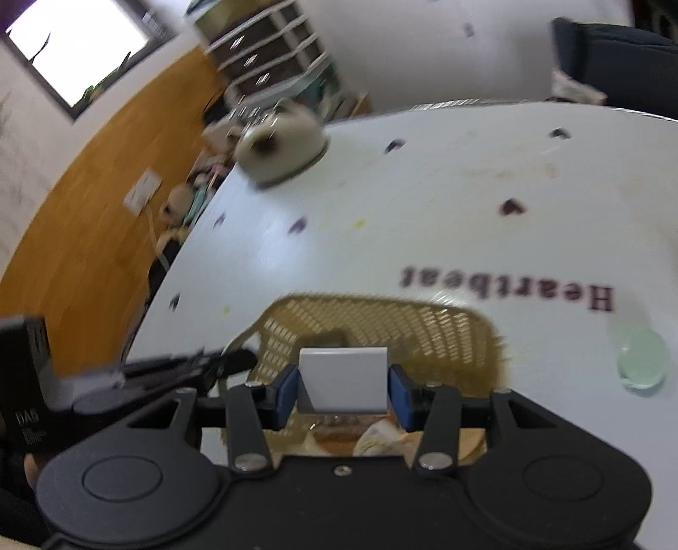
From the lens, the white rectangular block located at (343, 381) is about 13.0cm away.
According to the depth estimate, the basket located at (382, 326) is 23.5cm from the camera.
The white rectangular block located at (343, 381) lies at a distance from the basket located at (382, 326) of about 10.9cm.
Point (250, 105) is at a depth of 97.8cm.
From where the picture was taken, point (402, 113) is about 49.7cm away.
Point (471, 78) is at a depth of 87.2cm.
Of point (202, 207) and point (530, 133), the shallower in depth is point (530, 133).
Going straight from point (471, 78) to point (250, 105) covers 81.8cm.
